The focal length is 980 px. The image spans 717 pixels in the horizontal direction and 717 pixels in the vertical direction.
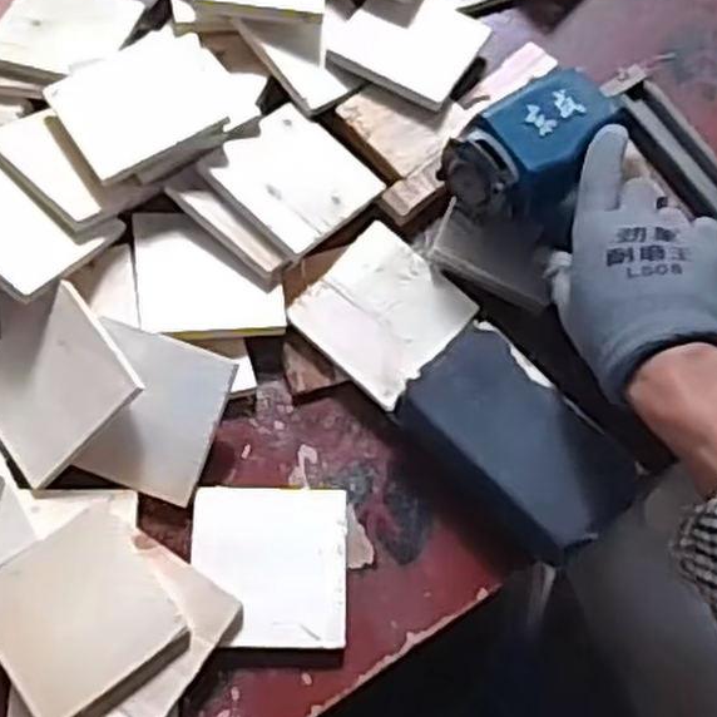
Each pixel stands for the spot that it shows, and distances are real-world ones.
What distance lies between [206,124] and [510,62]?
235 millimetres

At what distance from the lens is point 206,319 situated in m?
0.603

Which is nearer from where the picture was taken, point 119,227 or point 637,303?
point 637,303

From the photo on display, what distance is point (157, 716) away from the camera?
515 millimetres

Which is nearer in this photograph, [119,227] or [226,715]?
[226,715]

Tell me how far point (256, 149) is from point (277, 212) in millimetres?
52

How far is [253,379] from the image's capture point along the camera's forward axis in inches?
23.83

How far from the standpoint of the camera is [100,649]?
51.1 centimetres

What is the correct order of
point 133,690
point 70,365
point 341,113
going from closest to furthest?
1. point 133,690
2. point 70,365
3. point 341,113

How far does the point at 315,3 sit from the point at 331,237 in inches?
6.79

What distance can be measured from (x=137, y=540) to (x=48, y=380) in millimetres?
109

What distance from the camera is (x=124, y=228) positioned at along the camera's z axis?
618mm

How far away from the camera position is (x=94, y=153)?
0.605m

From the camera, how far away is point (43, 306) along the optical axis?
0.583m

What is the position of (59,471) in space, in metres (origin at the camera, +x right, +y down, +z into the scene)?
(-0.175, 0.066, 0.570)

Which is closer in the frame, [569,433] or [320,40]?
[569,433]

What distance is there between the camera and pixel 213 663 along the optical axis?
546mm

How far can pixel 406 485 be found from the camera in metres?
0.589

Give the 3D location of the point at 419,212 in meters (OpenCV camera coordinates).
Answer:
(0.040, -0.096, 0.651)

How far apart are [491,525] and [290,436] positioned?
0.132 meters

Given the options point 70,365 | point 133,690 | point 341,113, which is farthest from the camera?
point 341,113

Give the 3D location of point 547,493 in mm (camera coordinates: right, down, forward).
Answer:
(105, 75, 551)

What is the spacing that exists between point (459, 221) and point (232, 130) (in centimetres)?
15.8
